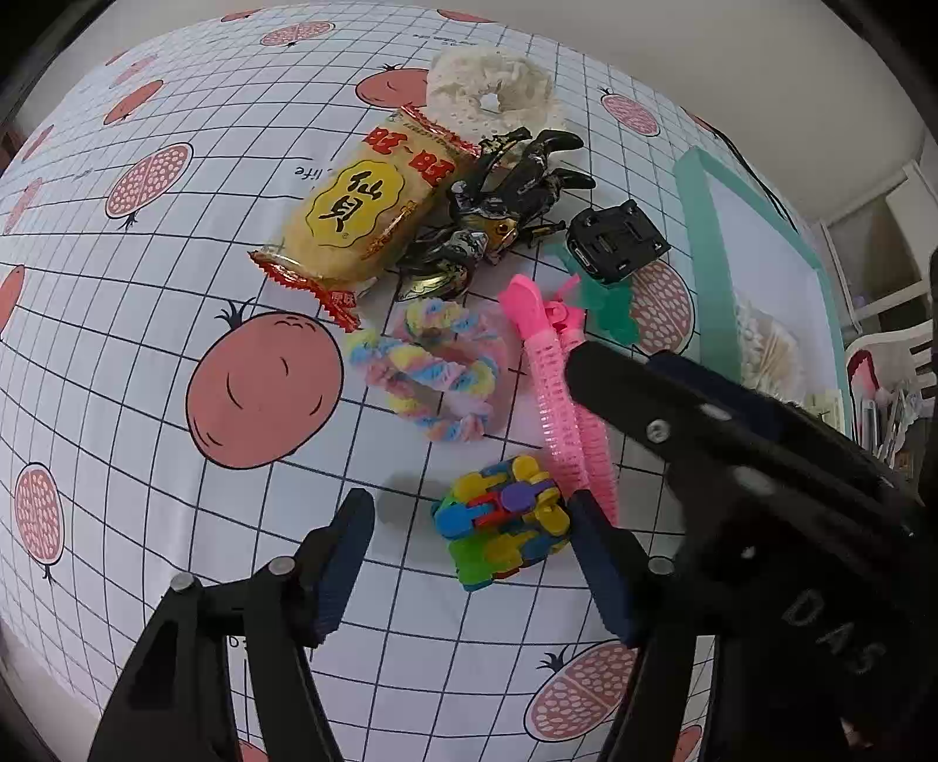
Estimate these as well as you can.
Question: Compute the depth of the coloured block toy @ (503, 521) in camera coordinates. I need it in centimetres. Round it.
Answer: 11 centimetres.

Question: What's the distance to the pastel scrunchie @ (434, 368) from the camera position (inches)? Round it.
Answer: 4 inches.

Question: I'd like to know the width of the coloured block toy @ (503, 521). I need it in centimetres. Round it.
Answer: 4 centimetres.

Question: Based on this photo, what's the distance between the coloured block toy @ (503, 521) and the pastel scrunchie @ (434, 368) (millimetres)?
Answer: 53 millimetres.

